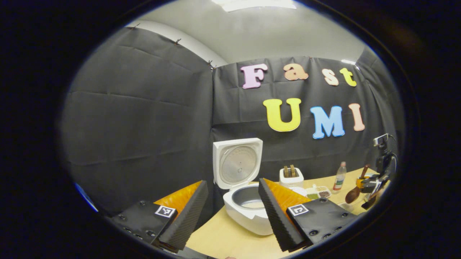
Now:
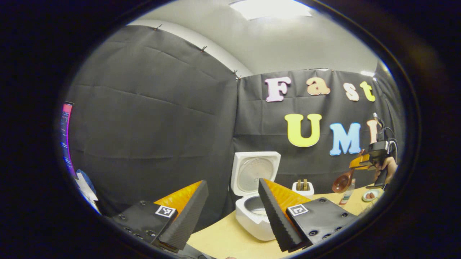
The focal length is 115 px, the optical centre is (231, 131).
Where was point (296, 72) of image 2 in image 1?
[273, 59]
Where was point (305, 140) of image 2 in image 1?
[286, 124]
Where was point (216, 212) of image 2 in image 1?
[208, 209]
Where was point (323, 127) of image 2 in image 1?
[304, 111]
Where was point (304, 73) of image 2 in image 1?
[280, 60]
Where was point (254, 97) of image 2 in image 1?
[230, 85]
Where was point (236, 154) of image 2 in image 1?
[214, 143]
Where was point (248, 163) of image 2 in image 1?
[229, 153]
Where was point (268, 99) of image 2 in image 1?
[244, 86]
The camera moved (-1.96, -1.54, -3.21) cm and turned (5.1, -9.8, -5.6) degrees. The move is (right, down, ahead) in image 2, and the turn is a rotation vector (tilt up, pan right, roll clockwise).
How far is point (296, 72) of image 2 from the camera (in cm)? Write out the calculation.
Same point in image 1: (273, 59)
Lens distortion: too large to triangulate
Estimated depth ≈ 100.1 cm
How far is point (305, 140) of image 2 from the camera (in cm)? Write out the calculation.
Same point in image 1: (286, 124)
Lens distortion: too large to triangulate
Estimated depth ≈ 82.9 cm
